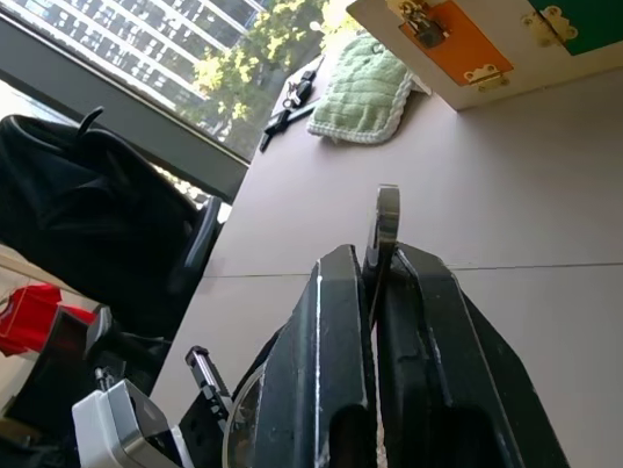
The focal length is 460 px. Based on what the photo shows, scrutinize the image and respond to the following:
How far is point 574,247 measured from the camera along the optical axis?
0.242 metres

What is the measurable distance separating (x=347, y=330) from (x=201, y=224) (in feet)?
2.798

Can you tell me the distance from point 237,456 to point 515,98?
29.2cm

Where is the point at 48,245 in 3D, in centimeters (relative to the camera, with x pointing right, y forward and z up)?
(-48.2, 85.5, -2.2)

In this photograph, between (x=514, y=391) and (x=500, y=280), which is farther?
(x=500, y=280)

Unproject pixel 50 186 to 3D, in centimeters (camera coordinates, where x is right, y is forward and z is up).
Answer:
(-46.6, 83.2, 8.5)

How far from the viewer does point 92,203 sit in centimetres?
85.2

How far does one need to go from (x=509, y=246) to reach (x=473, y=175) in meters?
0.073

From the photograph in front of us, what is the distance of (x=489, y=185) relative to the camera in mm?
312

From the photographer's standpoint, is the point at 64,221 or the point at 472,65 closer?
the point at 472,65

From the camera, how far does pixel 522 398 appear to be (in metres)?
0.061

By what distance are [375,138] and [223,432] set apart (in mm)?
318

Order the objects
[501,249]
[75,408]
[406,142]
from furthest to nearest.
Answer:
[406,142] > [501,249] > [75,408]

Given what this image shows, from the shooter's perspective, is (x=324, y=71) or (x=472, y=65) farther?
(x=324, y=71)

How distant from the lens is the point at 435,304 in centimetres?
7.0

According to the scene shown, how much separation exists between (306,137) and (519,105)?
344 millimetres

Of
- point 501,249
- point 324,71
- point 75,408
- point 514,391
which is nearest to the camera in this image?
point 514,391

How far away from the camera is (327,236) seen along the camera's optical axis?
1.526 feet

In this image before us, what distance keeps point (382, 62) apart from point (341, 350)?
44.5cm

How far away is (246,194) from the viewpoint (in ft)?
2.406

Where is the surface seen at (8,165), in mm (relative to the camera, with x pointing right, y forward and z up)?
(-537, 826, 121)

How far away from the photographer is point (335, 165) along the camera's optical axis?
0.522 meters

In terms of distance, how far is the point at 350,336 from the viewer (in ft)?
0.214
